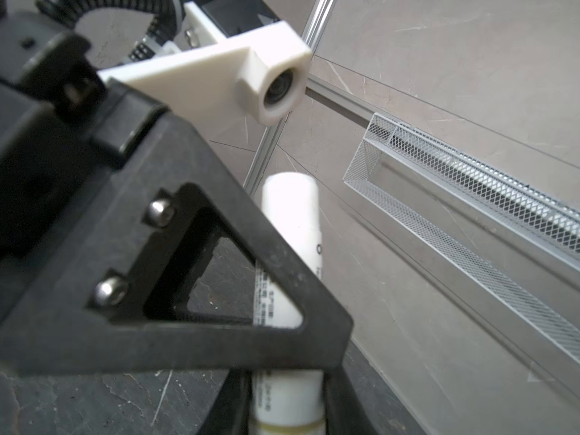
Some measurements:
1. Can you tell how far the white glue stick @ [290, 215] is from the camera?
Approximately 8.2 cm.
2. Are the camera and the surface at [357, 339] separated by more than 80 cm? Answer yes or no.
no
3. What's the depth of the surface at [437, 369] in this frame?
Looks like 47.8 cm.
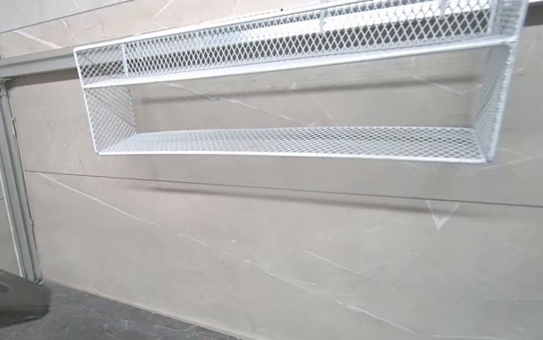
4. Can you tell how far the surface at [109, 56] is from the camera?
Approximately 47.8 cm.
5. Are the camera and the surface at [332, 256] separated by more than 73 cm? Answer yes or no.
no
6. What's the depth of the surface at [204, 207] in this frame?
Looks like 58.9 cm.
